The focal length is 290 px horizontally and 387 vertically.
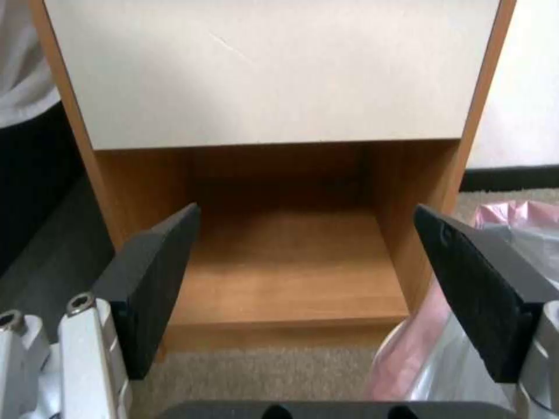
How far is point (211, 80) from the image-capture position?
240 mm

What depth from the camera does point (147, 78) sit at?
238mm

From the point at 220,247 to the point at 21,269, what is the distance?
0.842ft

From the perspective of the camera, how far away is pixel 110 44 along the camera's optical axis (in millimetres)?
225

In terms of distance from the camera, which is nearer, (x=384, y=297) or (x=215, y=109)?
(x=215, y=109)

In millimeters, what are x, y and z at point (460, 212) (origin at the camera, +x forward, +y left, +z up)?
(669, -425, -5)

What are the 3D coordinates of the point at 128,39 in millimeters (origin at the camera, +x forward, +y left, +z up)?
(224, 119, 101)

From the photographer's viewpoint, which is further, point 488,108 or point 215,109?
point 488,108

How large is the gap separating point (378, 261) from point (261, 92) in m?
0.312

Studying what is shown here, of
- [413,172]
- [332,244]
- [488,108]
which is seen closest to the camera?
[413,172]

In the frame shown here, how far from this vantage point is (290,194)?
576 millimetres

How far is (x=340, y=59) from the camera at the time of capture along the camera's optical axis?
0.769ft

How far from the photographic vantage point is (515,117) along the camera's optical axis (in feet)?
2.022

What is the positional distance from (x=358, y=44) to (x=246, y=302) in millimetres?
304

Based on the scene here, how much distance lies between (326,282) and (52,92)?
38.9cm

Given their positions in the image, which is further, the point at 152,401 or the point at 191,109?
the point at 152,401

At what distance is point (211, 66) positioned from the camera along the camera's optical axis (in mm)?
235

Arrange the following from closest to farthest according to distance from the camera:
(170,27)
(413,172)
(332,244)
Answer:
(170,27) → (413,172) → (332,244)

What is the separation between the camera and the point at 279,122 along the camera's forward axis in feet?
0.848

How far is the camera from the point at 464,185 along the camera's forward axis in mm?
697

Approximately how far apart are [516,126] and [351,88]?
0.602m

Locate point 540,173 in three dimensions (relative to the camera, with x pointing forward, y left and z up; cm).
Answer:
(68.3, -62.8, 6.4)

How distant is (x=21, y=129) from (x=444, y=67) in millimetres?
413
